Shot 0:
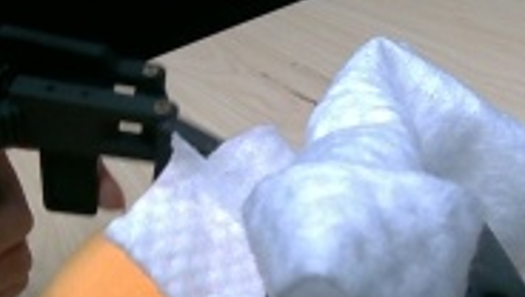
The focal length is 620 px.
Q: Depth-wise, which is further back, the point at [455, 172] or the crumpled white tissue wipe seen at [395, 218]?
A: the point at [455, 172]
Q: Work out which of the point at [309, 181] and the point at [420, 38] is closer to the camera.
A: the point at [309, 181]
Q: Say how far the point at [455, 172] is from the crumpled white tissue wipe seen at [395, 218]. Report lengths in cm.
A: 3 cm
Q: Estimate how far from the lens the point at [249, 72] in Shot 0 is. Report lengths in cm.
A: 49 cm
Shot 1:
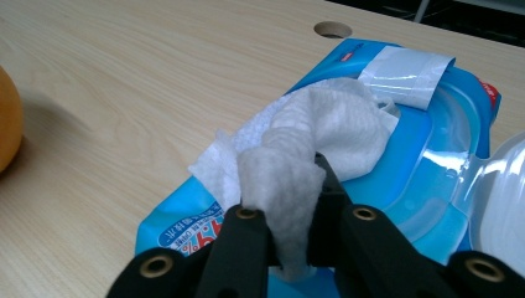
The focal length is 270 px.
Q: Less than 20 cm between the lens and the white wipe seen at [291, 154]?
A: yes
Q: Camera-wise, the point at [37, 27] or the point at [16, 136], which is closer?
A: the point at [16, 136]
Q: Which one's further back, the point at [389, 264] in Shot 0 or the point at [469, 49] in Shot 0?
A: the point at [469, 49] in Shot 0
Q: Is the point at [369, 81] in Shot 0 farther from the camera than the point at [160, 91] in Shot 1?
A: no
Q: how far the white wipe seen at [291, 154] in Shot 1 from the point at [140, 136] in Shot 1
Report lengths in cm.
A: 18 cm
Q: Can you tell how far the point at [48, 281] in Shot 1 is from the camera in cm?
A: 15 cm
